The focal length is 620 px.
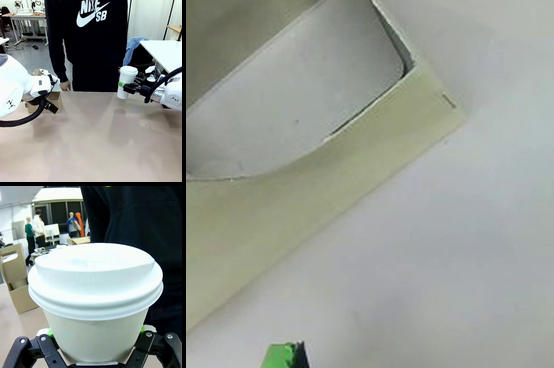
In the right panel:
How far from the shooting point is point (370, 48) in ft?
0.85

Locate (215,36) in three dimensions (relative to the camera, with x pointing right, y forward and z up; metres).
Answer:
(-0.065, 0.250, 0.060)

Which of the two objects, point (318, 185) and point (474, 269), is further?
point (474, 269)

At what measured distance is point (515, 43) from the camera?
0.24 metres

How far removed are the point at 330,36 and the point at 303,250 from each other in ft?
0.30

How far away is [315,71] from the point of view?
26.8cm

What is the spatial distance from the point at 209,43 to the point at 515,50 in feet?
0.42

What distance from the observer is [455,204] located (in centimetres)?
24.4

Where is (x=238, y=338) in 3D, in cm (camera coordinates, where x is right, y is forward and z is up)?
(-6.0, 27.0, -6.8)

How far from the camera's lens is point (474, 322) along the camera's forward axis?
0.779 feet

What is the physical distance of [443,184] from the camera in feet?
0.81

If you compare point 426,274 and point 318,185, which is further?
point 426,274

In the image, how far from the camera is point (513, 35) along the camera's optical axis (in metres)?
0.24

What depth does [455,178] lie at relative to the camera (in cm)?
24.4

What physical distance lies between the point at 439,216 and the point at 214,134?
112 millimetres

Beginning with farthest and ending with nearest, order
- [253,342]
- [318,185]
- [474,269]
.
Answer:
[253,342] → [474,269] → [318,185]

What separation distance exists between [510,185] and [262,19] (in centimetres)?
12.5

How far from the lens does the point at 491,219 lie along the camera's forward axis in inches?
9.40

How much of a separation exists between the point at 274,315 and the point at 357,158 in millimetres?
92

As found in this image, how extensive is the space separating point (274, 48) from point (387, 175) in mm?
81

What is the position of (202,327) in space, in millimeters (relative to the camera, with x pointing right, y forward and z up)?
(-79, 276, -65)

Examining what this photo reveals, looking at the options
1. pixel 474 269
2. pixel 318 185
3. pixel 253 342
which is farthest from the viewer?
pixel 253 342
